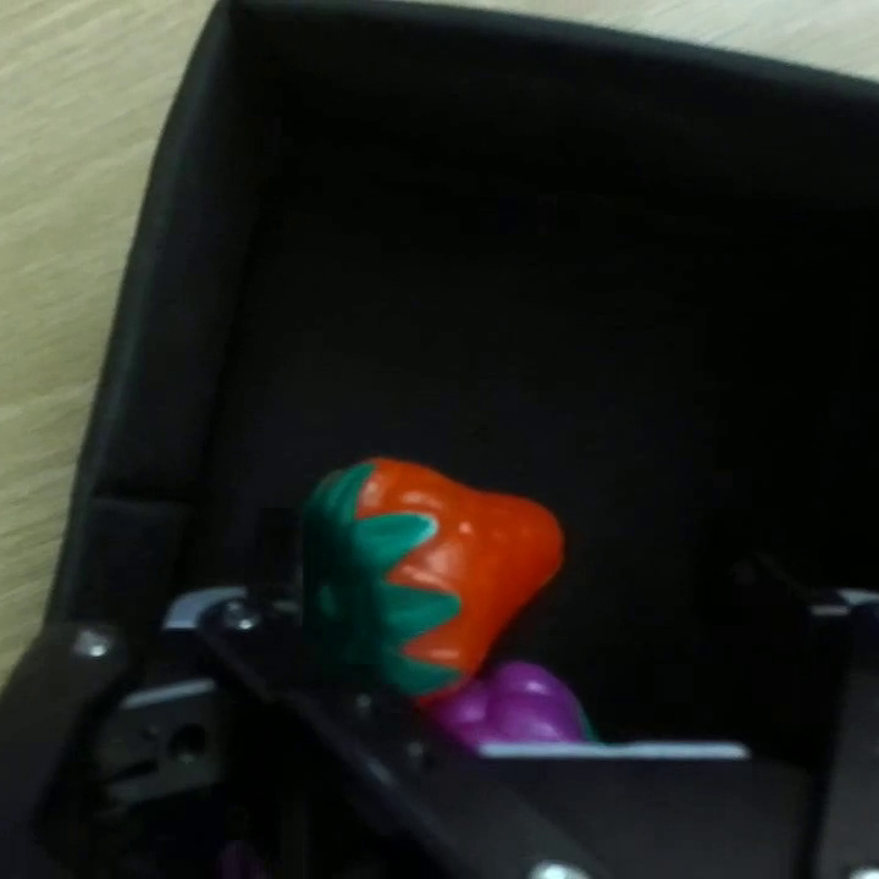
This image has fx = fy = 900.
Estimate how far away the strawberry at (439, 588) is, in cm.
15.1
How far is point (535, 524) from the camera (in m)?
0.15
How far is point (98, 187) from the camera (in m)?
0.20
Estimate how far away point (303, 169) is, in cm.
18.9
